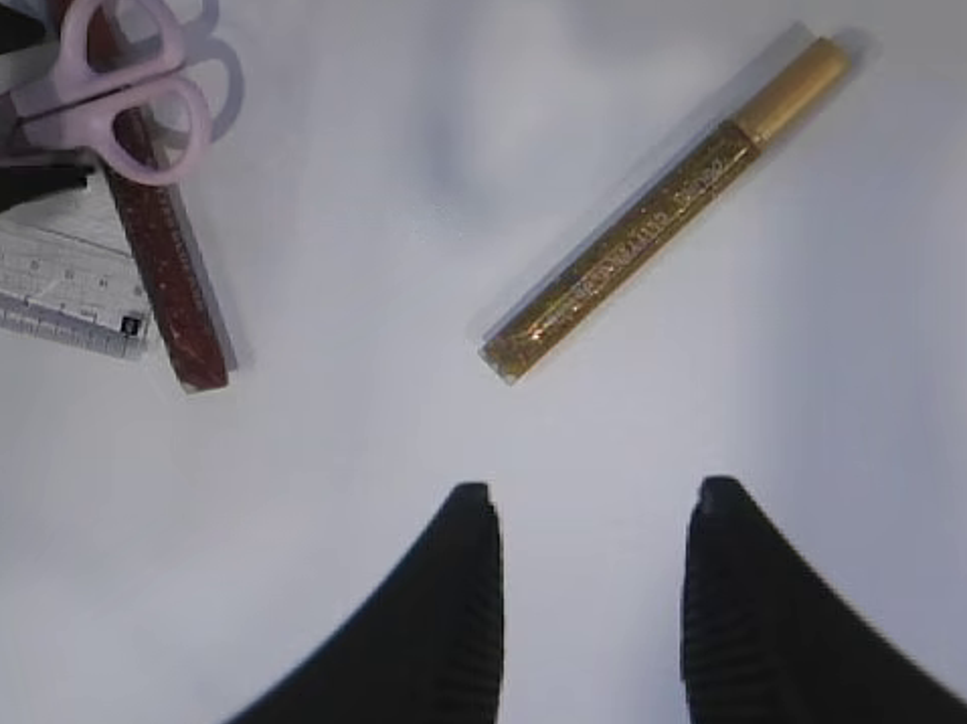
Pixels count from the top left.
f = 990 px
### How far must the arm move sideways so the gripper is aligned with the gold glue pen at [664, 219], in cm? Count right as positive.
2.4

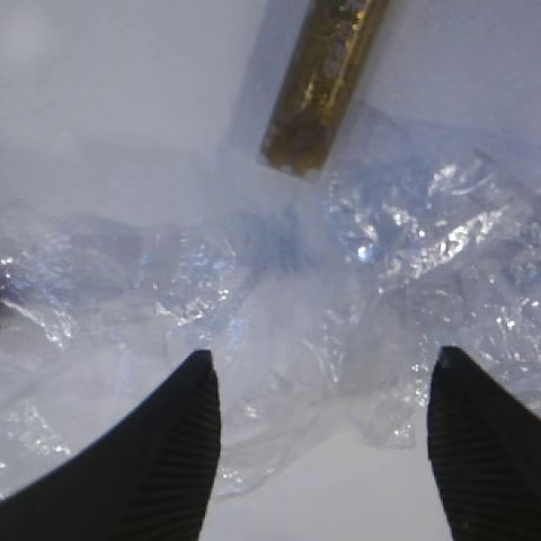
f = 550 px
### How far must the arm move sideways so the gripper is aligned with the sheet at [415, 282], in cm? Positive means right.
2.4

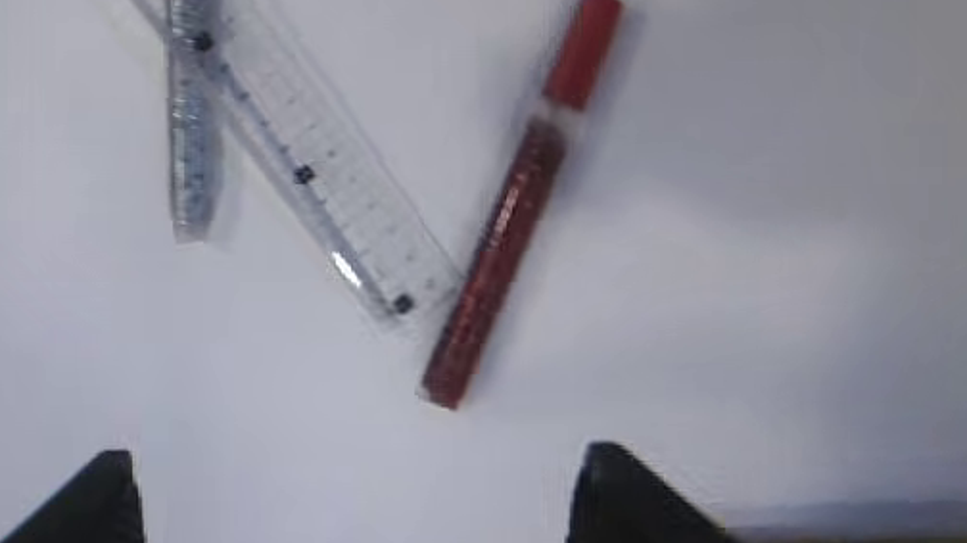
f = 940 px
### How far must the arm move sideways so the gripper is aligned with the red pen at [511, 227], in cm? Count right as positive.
5.1

